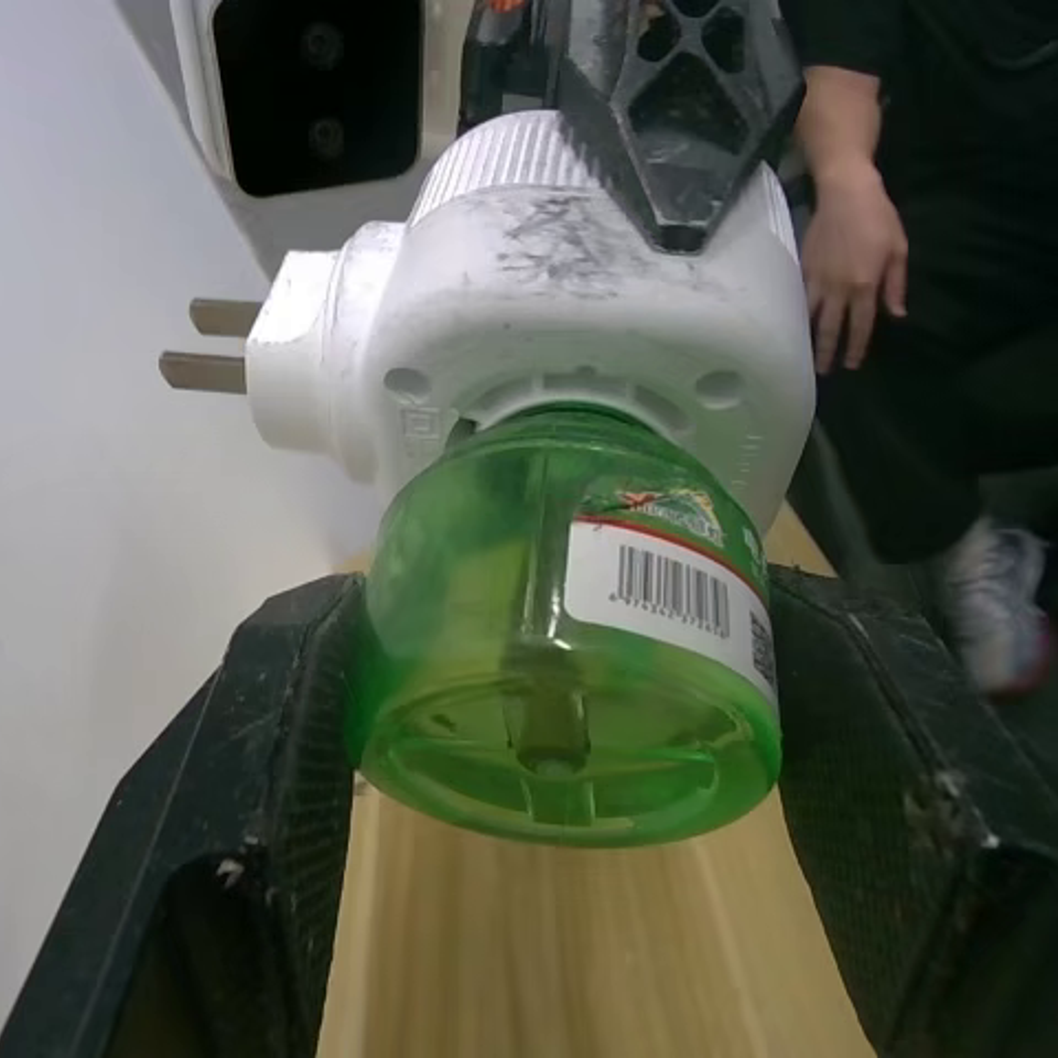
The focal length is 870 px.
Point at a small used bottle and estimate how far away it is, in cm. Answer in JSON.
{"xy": [565, 673], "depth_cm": 7.0}
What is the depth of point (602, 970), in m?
0.30
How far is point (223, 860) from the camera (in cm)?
5.8
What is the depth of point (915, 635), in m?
0.07
